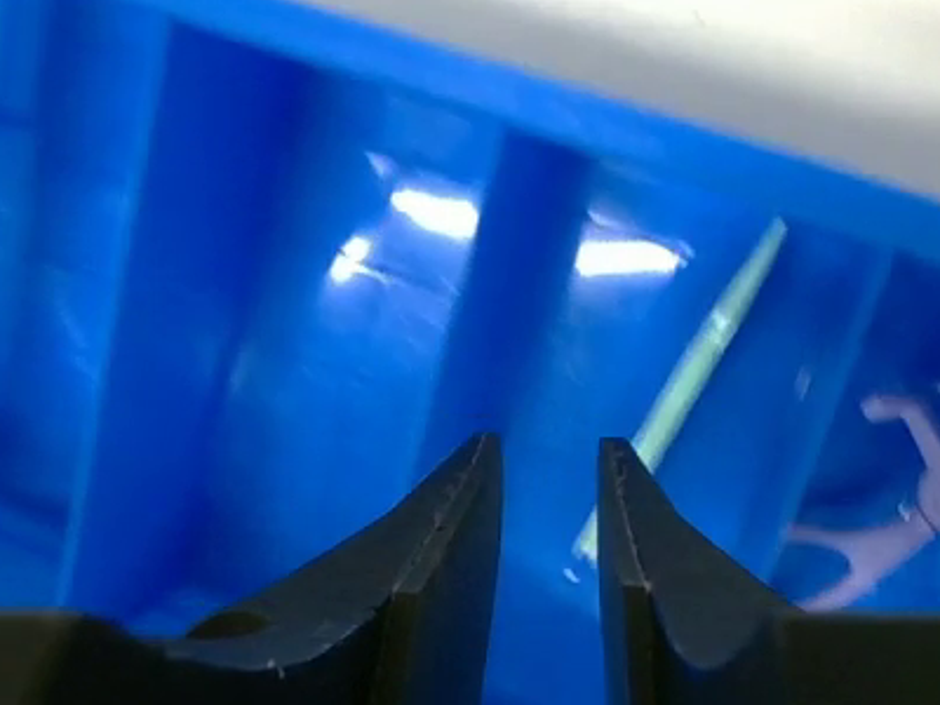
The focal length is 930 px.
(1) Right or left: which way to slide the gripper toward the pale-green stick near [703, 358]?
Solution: right
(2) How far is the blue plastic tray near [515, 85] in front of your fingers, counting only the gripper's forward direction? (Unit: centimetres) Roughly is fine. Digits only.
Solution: 6
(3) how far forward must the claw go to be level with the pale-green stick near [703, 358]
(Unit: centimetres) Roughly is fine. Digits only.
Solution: 7
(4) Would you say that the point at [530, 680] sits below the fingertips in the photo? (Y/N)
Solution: Y
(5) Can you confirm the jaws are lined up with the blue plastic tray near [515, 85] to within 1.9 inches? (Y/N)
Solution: Y
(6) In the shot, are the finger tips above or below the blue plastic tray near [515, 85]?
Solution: below
